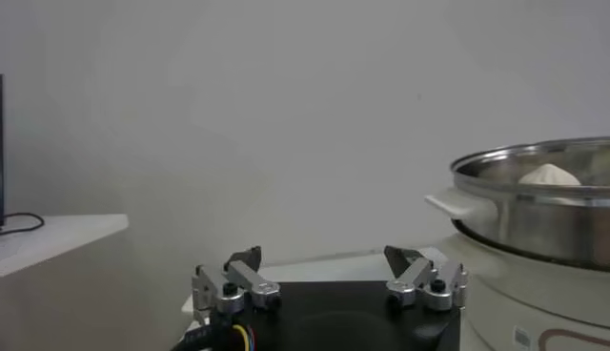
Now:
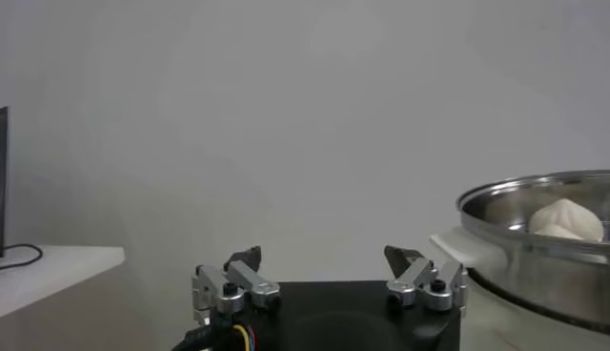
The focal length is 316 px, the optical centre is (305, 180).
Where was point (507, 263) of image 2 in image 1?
[497, 215]
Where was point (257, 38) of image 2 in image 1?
[255, 12]
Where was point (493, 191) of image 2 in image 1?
[484, 158]
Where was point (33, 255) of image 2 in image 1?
[35, 223]
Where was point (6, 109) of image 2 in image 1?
[1, 76]
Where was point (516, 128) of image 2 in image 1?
[504, 104]
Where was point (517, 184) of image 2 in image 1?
[507, 152]
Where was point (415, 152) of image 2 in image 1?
[408, 127]
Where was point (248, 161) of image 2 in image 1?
[245, 136]
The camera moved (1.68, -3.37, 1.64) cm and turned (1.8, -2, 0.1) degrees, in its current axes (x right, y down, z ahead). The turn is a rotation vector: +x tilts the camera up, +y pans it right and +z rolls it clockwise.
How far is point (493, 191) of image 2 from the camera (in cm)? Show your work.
Same point in image 1: (484, 158)
Lens distortion: small
Without the rotation = (484, 158) rotated by (-1.8, 2, -0.1) degrees = (499, 167)
Shift in y = 167 - 191 = -24 px
Pixels from centre = 167 - 180 = -13 px
Depth = (focal length * move down - pixels from centre * move ahead) / shift = (316 * (-3.37) - (-13) * 1.64) / (-24) = (-1064.92 - (-21.32)) / (-24) = -1043.6 / (-24) = 43.5 cm
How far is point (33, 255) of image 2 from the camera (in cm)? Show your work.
Same point in image 1: (35, 223)
Lens distortion: small
Without the rotation = (35, 223) rotated by (-1.8, 2, -0.1) degrees = (52, 232)
Shift in y = 232 - 255 = -23 px
Pixels from centre = 232 - 180 = 52 px
Depth = (focal length * move down - pixels from centre * move ahead) / shift = (316 * (-3.37) - 52 * 1.64) / (-23) = (-1064.92 - 85.28) / (-23) = -1150.2 / (-23) = 50.0 cm
